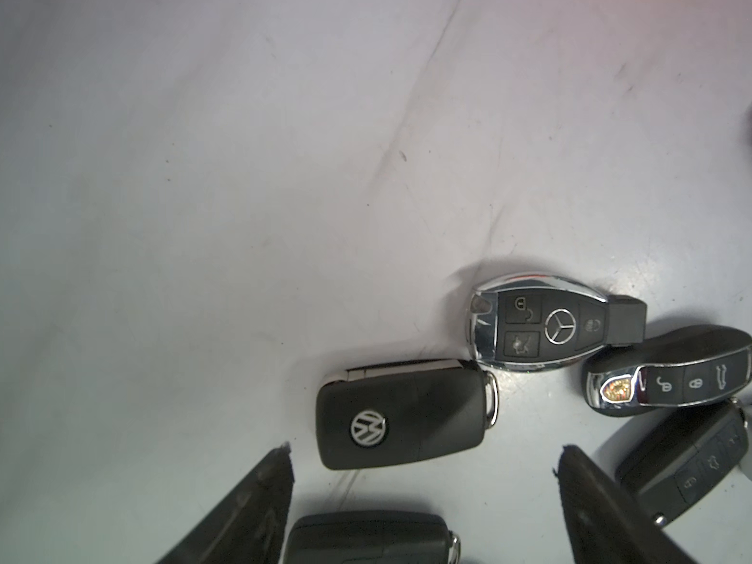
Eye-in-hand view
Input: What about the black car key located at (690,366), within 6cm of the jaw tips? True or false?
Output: False.
